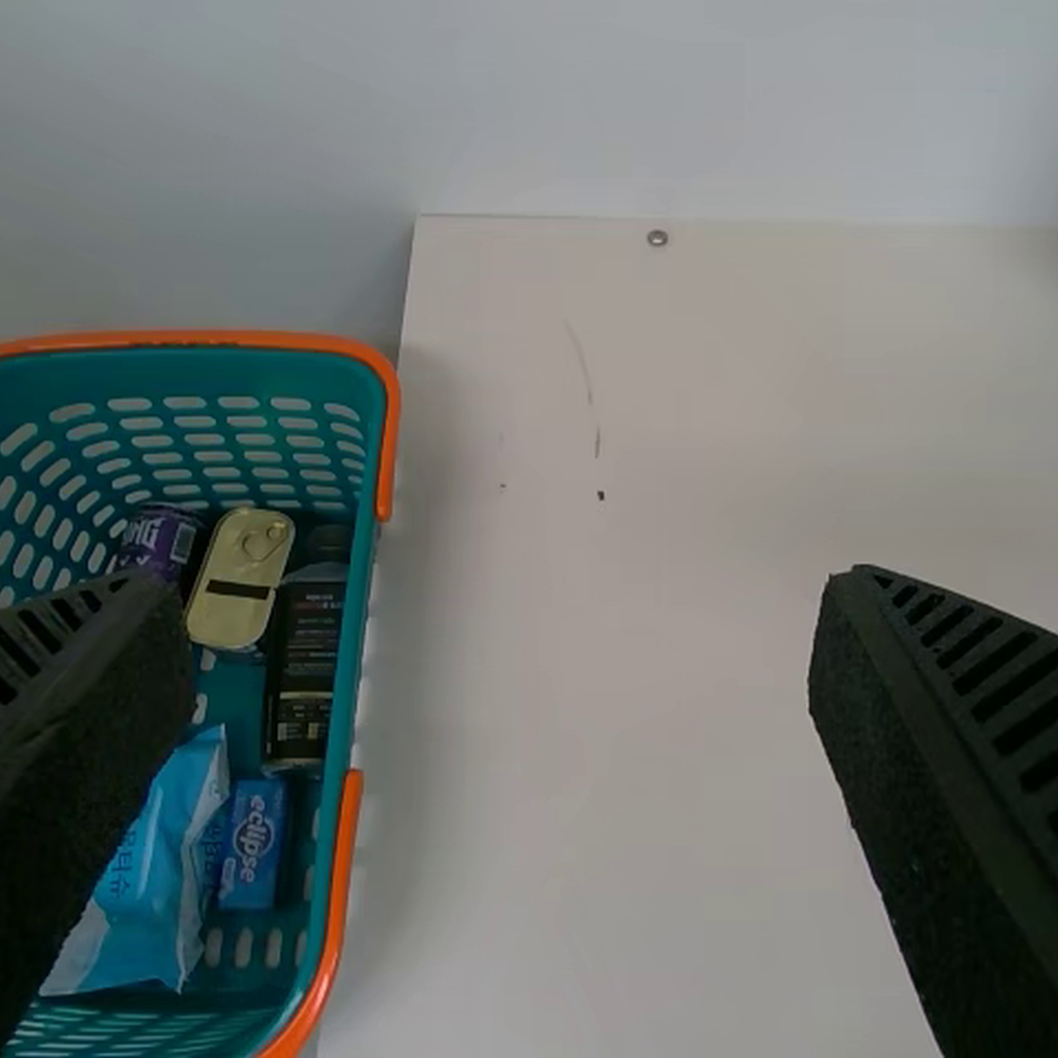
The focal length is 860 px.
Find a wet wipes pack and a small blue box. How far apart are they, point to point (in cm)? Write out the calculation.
Wet wipes pack: at (144, 882), depth ≈ 48.6 cm
Small blue box: at (254, 845), depth ≈ 52.1 cm
Offset across the image ≈ 5.1 cm
Depth offset = 52.1 - 48.6 = 3.5 cm
Total distance = √(offset across the image² + depth offset²) = √(5.1² + 3.5²) = 6.2 cm
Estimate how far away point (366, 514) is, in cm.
42.5
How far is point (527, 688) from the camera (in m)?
0.453
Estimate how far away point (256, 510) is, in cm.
60.3
